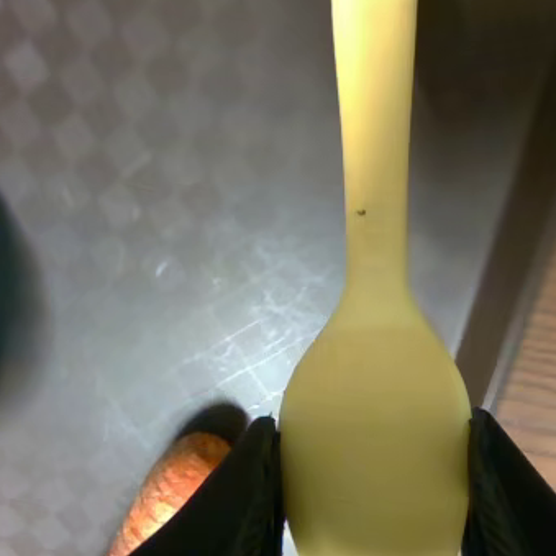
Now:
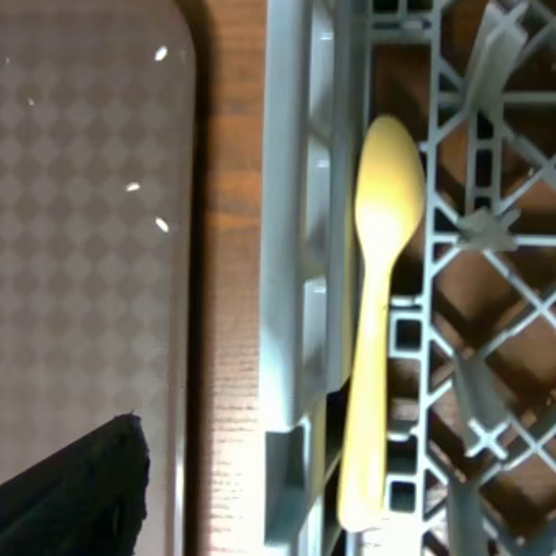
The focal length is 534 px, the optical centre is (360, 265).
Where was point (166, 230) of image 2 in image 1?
out of view
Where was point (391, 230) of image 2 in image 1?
out of view
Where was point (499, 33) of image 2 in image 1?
out of view
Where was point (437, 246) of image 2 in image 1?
out of view
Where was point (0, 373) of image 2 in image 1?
[234, 120]
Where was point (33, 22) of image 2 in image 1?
out of view
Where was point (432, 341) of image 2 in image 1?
out of view
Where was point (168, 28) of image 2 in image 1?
out of view
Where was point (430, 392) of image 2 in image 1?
out of view
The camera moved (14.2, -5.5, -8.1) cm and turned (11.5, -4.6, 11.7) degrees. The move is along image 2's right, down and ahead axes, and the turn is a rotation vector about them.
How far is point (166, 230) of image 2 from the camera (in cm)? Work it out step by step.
In image 1: out of view, so can't triangulate
Depth by eye ≈ 23.9 cm
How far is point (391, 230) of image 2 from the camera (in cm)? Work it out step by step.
In image 1: out of view, so can't triangulate
Depth by eye ≈ 19.4 cm
